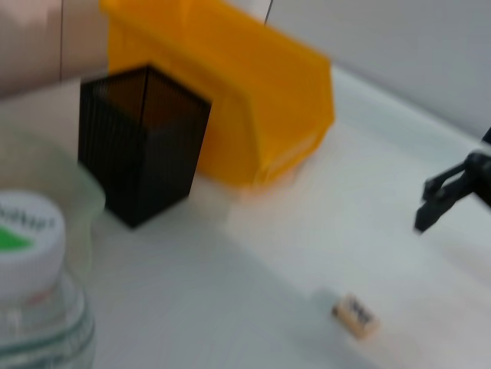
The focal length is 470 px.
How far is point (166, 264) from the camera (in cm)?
35.7
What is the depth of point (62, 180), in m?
0.34
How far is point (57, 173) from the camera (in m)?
0.34
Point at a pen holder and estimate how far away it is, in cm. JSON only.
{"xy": [146, 142], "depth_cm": 33.2}
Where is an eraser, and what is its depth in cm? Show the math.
Position in the image: (354, 317)
Opposite edges: (345, 327), (365, 307)
Span in pixels = √((365 − 345)² + (327 − 307)²) = 28 px
Real span ≈ 2.2 cm
Distance = focal length × real span ÷ span in pixels = 470 × 2.2 ÷ 28 = 36.9 cm
